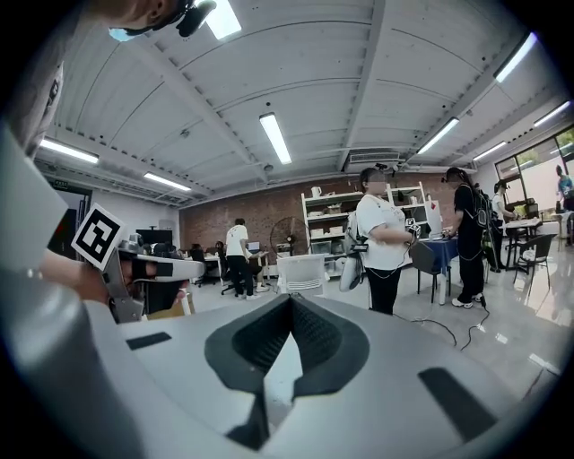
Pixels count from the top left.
**Give the depth of the spot at pixel (331, 264) relative to the camera. Answer in cm.**
283cm.

**Estimate the distance that separates the spot at pixel (193, 149) and the spot at pixel (266, 262). Answer in cm.**
311cm.

**Report the depth value at the spot at pixel (195, 164). Answer in cm.**
255cm.

**Need to know if the spot at pixel (193, 149) is further from the camera than the spot at pixel (266, 262).**
No.

**Distance from camera to the spot at pixel (364, 246): does it exceed 200cm?**
No.

**What's the depth to the spot at pixel (256, 245), in cm?**
341cm.

**I want to know how far the spot at pixel (265, 241) is from the camera. Answer in cm.**
373cm.

